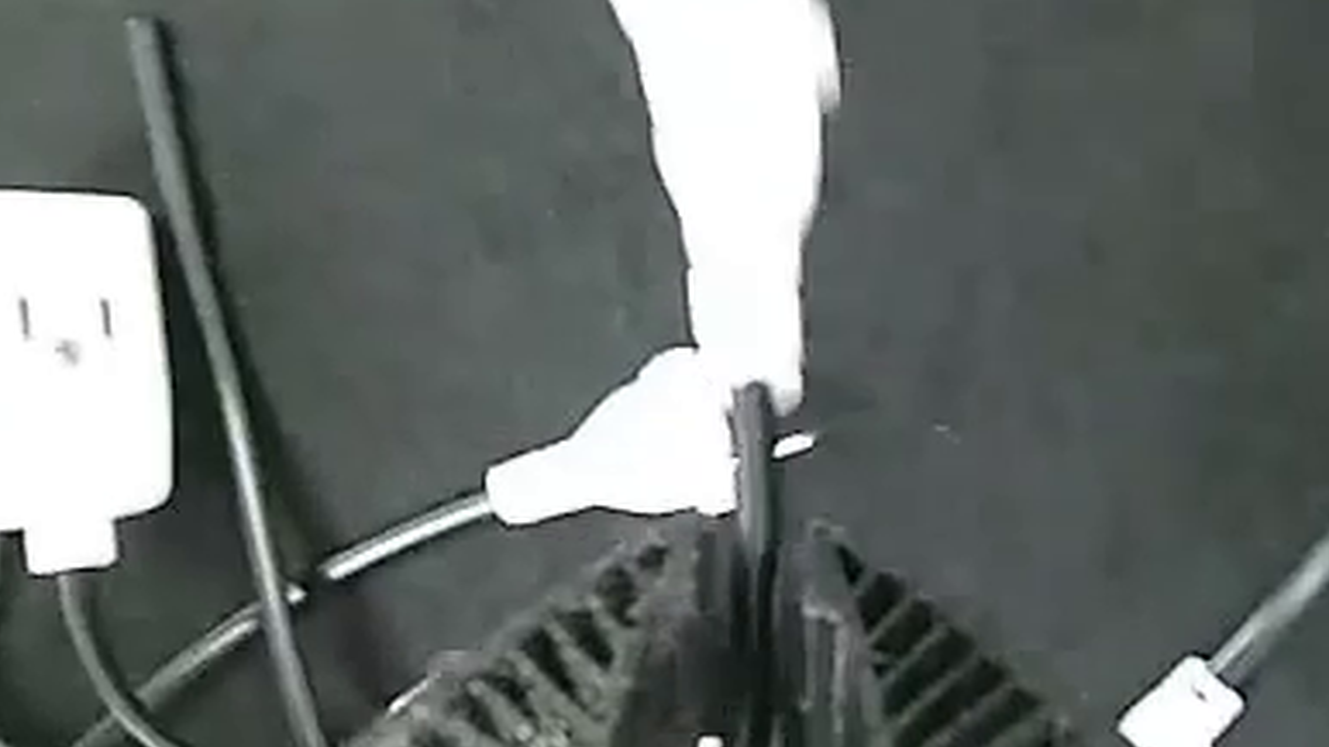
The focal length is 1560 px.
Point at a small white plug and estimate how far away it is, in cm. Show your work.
Location: (36, 304)
Edge pixels: (24, 191), (62, 568)
Size in the image = sqrt((62 - 24)^2 + (568 - 191)^2) = 379 px
Real size ≈ 5.6 cm
Depth = focal length * real size / size in the image = 1560 * 5.6 / 379 = 23.1 cm
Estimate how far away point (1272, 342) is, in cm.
22.1
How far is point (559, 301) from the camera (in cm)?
24.1
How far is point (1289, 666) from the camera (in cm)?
22.6
